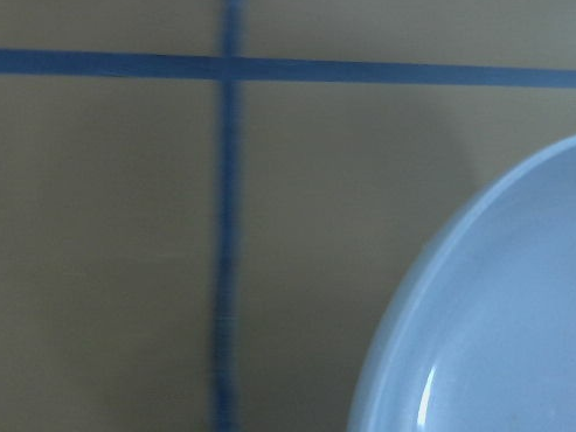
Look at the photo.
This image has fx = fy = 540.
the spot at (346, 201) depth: 9.6 in
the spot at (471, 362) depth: 7.8 in
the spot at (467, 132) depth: 10.1 in
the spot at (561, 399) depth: 8.4 in
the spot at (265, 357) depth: 9.4 in
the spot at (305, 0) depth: 9.2 in
